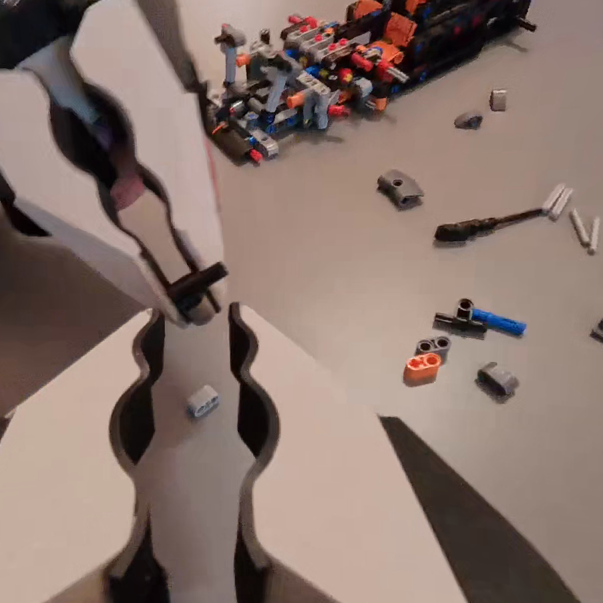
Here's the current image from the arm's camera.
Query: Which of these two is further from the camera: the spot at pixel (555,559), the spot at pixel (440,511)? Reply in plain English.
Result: Between the spot at pixel (555,559) and the spot at pixel (440,511), the object deeper in the scene is the spot at pixel (555,559).
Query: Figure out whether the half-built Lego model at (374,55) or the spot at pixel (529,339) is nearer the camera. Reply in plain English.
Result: Checking the spot at pixel (529,339) against the half-built Lego model at (374,55), the one with less depth is the spot at pixel (529,339).
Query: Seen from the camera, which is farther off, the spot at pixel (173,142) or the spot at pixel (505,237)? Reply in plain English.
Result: Comparing the spot at pixel (505,237) and the spot at pixel (173,142), the more distant object is the spot at pixel (505,237).
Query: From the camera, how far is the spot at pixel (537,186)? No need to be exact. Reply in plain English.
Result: Relative to the camera, the spot at pixel (537,186) sits at a depth of 35 cm.
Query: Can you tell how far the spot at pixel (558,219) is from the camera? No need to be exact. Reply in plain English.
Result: The z-distance from the camera to the spot at pixel (558,219) is 33 cm.
